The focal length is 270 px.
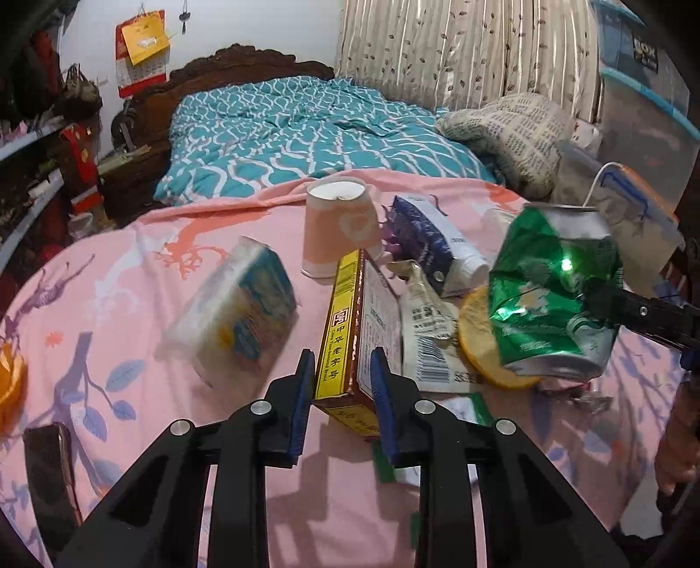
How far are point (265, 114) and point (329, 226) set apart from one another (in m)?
1.374

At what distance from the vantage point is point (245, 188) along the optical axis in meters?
0.440

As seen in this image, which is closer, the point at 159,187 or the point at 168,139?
the point at 159,187

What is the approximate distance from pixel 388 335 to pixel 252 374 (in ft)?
0.327

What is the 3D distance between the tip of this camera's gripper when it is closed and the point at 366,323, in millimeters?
23

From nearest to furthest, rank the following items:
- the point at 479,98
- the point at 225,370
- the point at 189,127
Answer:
the point at 225,370, the point at 189,127, the point at 479,98

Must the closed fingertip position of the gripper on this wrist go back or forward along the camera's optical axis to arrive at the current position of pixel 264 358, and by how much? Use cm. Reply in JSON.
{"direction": "forward", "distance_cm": 5.9}

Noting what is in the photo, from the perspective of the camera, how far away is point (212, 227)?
0.346 metres

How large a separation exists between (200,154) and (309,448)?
761 mm

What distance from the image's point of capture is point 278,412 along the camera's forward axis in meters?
0.076

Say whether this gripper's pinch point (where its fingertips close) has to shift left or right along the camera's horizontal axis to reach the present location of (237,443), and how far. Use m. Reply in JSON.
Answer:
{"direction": "left", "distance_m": 0.028}

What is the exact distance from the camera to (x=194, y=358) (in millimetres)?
139

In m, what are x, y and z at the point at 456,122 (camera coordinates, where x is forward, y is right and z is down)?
(0.681, 0.368, -0.549)

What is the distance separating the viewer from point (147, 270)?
0.262 metres

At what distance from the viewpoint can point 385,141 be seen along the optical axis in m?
0.800

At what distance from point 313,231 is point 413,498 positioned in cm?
22.0

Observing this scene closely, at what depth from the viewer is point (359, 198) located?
0.708ft

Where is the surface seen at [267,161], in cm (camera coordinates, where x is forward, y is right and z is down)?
(52.5, -16.6, -29.0)

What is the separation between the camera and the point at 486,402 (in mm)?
169

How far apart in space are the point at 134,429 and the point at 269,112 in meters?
1.558

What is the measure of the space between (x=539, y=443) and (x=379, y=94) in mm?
2029

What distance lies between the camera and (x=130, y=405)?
144 millimetres

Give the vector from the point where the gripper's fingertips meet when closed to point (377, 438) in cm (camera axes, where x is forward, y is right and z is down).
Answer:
(1.6, 2.2, 5.5)

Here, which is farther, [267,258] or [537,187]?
[537,187]

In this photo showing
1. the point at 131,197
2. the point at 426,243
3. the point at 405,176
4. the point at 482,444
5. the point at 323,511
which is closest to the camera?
the point at 482,444

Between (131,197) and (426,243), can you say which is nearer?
(426,243)

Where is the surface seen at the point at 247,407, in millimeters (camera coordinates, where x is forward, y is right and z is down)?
(75, -30, 36)
